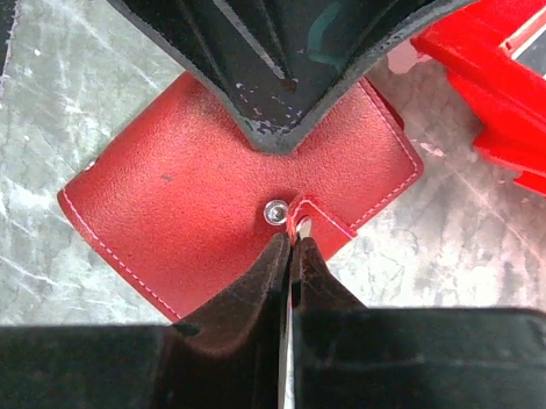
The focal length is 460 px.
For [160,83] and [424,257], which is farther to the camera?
[424,257]

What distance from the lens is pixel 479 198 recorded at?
185 mm

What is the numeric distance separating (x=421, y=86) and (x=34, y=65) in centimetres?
13.7

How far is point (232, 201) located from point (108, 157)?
4.3 cm

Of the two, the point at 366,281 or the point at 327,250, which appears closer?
the point at 327,250

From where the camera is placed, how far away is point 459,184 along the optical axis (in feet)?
0.598

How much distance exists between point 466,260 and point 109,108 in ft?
0.508

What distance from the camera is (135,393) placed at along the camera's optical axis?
1.27 inches

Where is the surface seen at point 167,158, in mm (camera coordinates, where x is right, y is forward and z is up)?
(-33, 149, 15)

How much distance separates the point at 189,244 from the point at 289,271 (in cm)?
5.2

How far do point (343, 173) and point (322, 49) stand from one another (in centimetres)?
6.3

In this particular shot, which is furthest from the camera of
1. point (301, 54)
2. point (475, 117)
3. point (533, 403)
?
point (475, 117)

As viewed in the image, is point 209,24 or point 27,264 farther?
point 27,264

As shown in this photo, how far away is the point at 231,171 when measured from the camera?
0.152m

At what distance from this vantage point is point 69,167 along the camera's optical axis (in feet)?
0.550

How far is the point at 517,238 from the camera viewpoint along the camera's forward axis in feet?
0.630

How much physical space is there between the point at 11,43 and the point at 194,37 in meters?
0.081

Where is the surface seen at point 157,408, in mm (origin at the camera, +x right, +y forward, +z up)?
(-8, 32, -14)

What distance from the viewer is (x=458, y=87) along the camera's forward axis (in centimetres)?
16.4

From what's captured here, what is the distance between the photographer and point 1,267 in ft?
0.575

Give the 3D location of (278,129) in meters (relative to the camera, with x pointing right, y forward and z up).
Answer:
(0.002, 0.130, 0.021)

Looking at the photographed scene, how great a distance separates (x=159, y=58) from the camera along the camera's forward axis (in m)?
0.160

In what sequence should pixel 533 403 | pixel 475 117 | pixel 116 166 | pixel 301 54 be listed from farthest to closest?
pixel 475 117 → pixel 116 166 → pixel 301 54 → pixel 533 403
